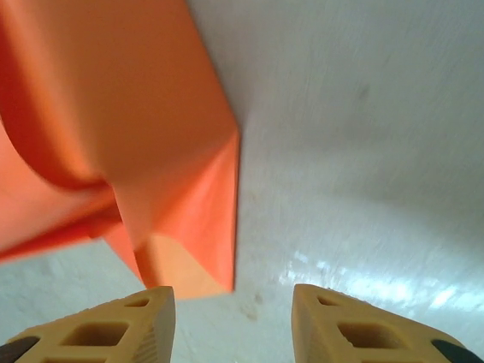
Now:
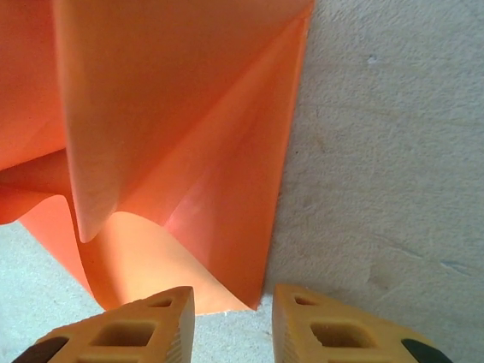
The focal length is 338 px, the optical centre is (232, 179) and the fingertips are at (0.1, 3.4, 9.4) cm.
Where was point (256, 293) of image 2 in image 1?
[231, 283]
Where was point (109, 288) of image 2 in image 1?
[153, 278]
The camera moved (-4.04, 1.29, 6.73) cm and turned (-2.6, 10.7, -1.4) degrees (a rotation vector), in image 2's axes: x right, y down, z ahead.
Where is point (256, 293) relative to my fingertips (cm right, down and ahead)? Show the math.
In image 1: (231, 283)
Lens distortion: small
Without the rotation = (231, 283) rotated by (2.6, -10.7, 1.4) degrees = (165, 267)
Disparity in x = 165 - 256 = -91 px
Pixels from centre = 165 - 232 = -67 px
Depth = (focal length * move right - pixels from centre * move ahead) / disparity = (338 * (-4.04) - (-67) * 6.73) / (-91) = (-1365.52 - (-450.91)) / (-91) = -914.61 / (-91) = 10.1 cm
Right of the camera = (x - centre x) * depth / focal length = (256 - 232) * 10.1 / 338 = 0.7 cm
Down from the camera = (y - centre y) * depth / focal length = (293 - 179) * 10.1 / 338 = 3.4 cm
Offset = (right, down, depth) - fingertips = (0.7, 3.4, 10.1) - (0.1, 3.4, 9.4) = (0.6, 0.0, 0.7) cm
Would closing now pinch that exact spot? maybe
